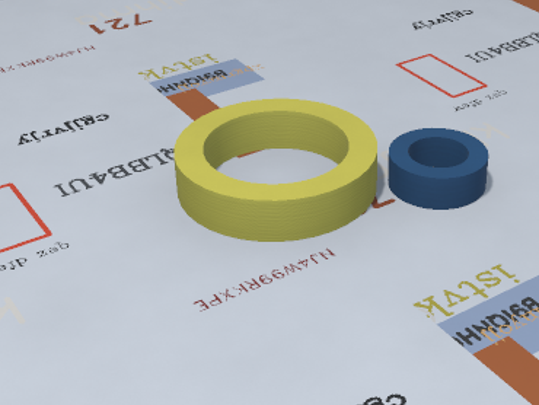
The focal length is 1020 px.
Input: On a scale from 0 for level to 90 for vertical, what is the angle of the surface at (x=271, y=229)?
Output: 90°
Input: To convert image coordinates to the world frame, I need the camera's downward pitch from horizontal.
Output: 33°
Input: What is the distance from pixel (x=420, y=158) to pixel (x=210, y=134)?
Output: 11.4 cm
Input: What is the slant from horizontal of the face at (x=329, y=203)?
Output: 90°
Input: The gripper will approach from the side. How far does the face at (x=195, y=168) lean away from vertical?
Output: 90°
